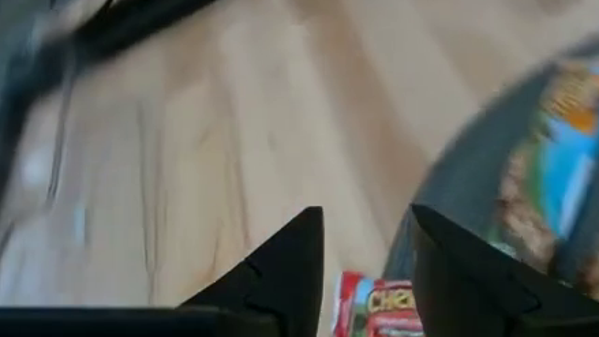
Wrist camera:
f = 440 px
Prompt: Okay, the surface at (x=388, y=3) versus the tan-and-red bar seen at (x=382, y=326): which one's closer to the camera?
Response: tan-and-red bar seen at (x=382, y=326)

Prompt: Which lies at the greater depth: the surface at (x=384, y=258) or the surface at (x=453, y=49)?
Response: surface at (x=453, y=49)

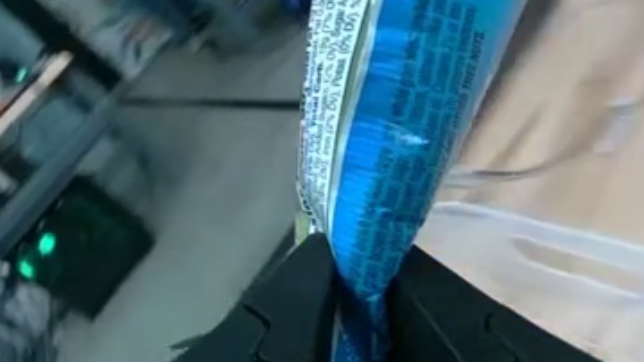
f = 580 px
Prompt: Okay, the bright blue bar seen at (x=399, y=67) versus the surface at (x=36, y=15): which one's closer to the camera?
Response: bright blue bar seen at (x=399, y=67)

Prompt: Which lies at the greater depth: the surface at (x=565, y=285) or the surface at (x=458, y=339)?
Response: surface at (x=565, y=285)

